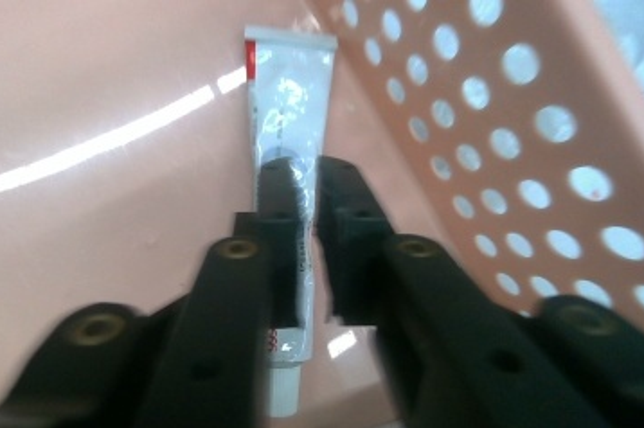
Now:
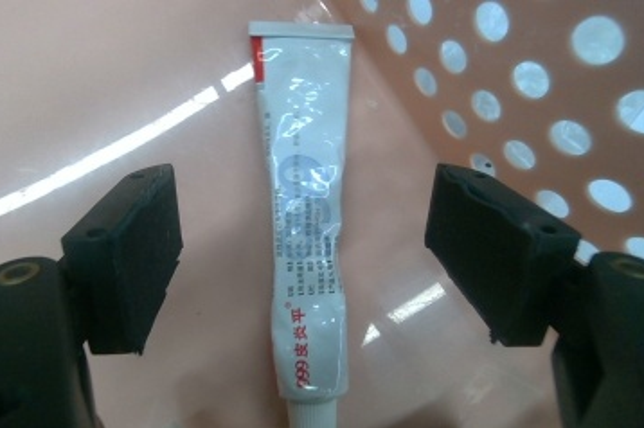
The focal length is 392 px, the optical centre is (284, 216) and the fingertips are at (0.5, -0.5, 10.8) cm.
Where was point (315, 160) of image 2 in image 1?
[295, 153]
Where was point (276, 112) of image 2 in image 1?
[263, 107]
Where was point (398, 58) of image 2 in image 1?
[374, 68]
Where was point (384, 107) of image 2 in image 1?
[360, 111]
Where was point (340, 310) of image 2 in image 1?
[309, 285]
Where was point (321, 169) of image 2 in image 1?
[299, 161]
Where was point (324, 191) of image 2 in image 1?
[301, 180]
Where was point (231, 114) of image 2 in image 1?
[223, 108]
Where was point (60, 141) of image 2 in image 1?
[65, 124]
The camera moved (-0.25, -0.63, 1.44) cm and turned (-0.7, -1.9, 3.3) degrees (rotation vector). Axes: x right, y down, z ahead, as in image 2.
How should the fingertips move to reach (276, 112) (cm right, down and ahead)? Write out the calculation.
In image 1: (263, 107)
Lens distortion: small
Corrected for the turn = (263, 107) rotated by (0.7, 1.9, -3.3) degrees = (270, 103)
Parallax in y = 103 - 112 = -9 px, too small to triangulate
Estimated depth ≈ 12.5 cm
Right of the camera = (x - centre x) × depth / focal length = (276 - 284) × 12.5 / 392 = -0.3 cm
Down from the camera = (y - centre y) × depth / focal length = (112 - 216) × 12.5 / 392 = -3.3 cm
From the fingertips = (right, down, depth) - fingertips = (-0.3, -3.3, 12.5) - (0.5, -0.5, 10.8) = (-0.8, -2.8, 1.7) cm
Between the fingers? no
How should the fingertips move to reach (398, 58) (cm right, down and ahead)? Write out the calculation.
In image 1: (374, 68)
Lens distortion: small
Corrected for the turn = (374, 68) rotated by (0.7, 1.9, -3.3) degrees = (379, 56)
Parallax in x = 379 - 398 = -19 px
Pixels from centre = 379 - 284 = 95 px
Depth = (focal length × move right - pixels from centre × move ahead) / parallax = (392 × (-0.25) - 95 × 1.44) / (-19) = (-98 - 136.8) / (-19) = -234.8 / (-19) = 12.4 cm
Right of the camera = (x - centre x) × depth / focal length = (398 - 284) × 12.4 / 392 = 3.6 cm
Down from the camera = (y - centre y) × depth / focal length = (58 - 216) × 12.4 / 392 = -5.0 cm
From the fingertips = (right, down, depth) - fingertips = (3.6, -5.0, 12.4) - (0.5, -0.5, 10.8) = (3.1, -4.5, 1.6) cm
Between the fingers? no
